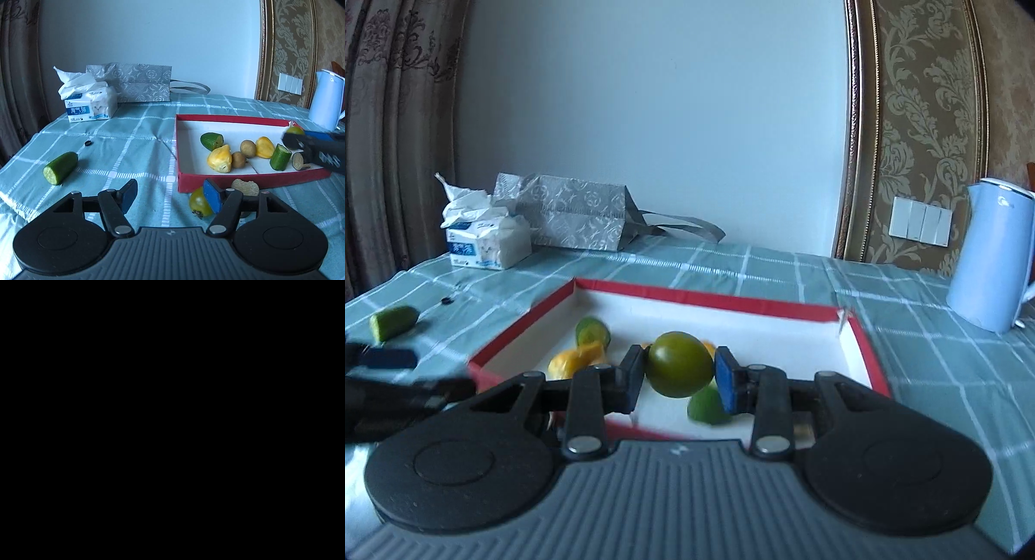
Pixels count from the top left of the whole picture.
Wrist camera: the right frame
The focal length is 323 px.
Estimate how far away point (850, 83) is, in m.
0.521
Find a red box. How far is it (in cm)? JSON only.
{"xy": [712, 299], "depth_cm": 34.6}
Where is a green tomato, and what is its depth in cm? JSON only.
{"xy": [679, 364], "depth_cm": 13.3}
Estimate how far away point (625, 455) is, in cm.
5.4
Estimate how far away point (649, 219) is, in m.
0.664
